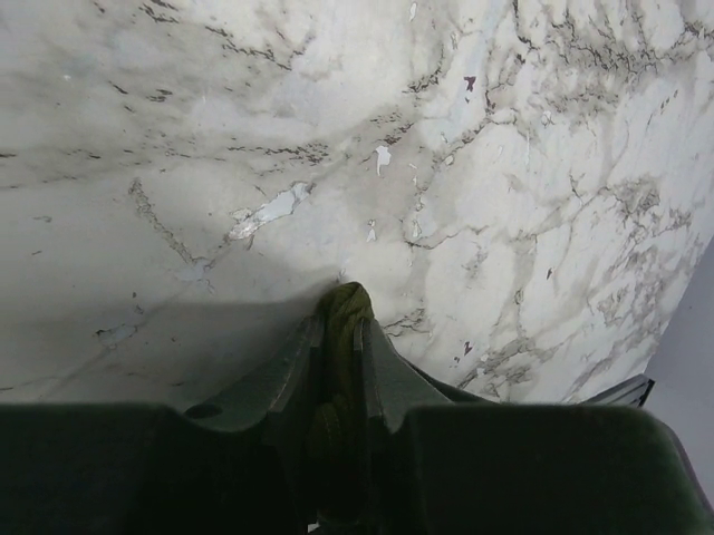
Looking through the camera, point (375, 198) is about 15.1cm away.
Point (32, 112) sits 8.4cm from the camera.
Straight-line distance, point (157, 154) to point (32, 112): 2.4cm.
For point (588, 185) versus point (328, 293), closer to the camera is point (328, 293).
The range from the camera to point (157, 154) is 10.1cm.
